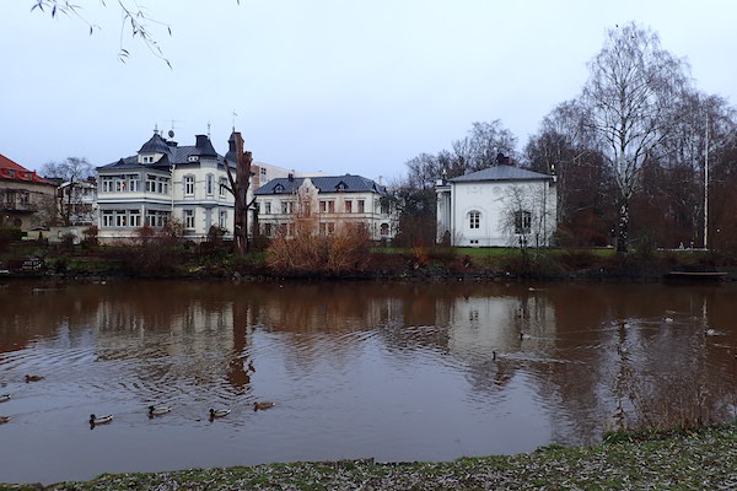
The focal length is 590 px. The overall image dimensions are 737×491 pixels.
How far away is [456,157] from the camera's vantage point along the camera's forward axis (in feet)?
214

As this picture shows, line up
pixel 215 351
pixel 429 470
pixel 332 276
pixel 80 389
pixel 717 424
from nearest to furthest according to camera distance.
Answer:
pixel 429 470
pixel 717 424
pixel 80 389
pixel 215 351
pixel 332 276

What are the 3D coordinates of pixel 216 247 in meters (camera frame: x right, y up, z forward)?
(-11.23, -0.14, 43.91)

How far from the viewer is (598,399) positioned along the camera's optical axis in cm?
1184

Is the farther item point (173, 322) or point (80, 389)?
point (173, 322)

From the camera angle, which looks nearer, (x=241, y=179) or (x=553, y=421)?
(x=553, y=421)

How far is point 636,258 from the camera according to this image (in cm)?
3862

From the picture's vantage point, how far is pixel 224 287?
117 ft

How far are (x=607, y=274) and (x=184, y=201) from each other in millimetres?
33623

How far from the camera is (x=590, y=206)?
156 ft

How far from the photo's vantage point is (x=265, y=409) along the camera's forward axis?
1127cm

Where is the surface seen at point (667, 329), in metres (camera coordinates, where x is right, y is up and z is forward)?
(10.07, -2.83, 19.97)

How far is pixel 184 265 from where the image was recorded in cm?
4244

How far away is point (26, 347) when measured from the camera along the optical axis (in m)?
17.1

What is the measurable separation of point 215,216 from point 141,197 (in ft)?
20.1

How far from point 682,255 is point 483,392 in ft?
107

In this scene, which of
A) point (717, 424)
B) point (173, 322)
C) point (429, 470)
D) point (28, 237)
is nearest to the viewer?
point (429, 470)

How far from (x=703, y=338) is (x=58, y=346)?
63.4ft

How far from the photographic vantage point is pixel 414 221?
45594 millimetres

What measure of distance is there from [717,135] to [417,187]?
29.2m

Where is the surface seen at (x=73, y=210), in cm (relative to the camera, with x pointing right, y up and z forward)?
(-3541, 420, 7112)

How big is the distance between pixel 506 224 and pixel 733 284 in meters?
14.7

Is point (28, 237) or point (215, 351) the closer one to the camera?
point (215, 351)
